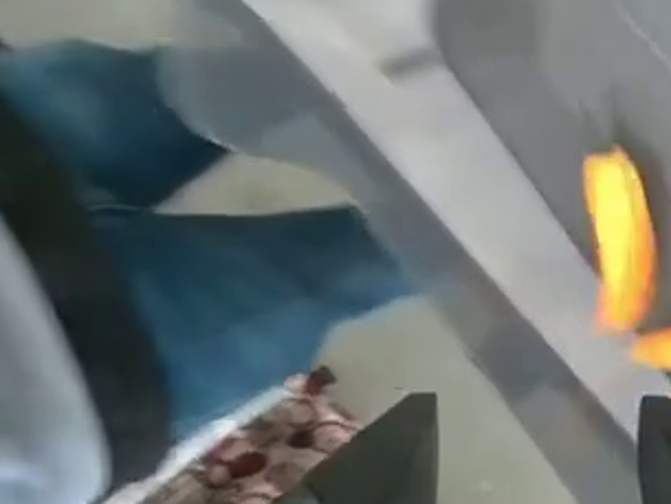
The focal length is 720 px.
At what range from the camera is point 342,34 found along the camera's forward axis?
9.51 inches

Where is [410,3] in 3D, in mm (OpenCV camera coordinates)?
(23, -74, 217)

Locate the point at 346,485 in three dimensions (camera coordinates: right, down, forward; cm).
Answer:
(0.1, 2.4, 7.3)

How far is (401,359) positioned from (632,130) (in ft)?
4.646

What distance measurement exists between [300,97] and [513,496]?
1.492 metres

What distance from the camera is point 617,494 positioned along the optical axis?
0.246 meters

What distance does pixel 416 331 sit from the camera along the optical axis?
1492 mm

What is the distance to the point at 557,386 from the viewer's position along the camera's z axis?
24.3 cm

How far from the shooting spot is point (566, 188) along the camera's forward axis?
0.669 feet

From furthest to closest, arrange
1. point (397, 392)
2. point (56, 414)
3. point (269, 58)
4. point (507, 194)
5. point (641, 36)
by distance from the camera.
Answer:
point (397, 392) > point (56, 414) > point (269, 58) > point (507, 194) > point (641, 36)

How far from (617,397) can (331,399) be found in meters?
1.613

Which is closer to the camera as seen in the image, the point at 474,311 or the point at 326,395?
the point at 474,311

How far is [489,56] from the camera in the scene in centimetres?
20.4

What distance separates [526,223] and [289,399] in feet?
5.280

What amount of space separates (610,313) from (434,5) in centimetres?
10.5

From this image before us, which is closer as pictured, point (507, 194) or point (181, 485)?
point (507, 194)

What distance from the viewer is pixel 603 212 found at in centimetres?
18.7

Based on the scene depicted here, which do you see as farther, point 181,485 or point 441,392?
point 181,485

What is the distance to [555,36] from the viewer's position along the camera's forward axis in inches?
7.37

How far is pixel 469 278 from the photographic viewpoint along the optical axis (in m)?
0.249

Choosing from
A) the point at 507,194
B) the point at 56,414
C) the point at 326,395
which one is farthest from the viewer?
the point at 326,395

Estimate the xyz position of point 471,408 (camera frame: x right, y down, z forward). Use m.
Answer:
(0.292, 0.334, 1.491)

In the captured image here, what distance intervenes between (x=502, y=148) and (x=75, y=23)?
6.215ft
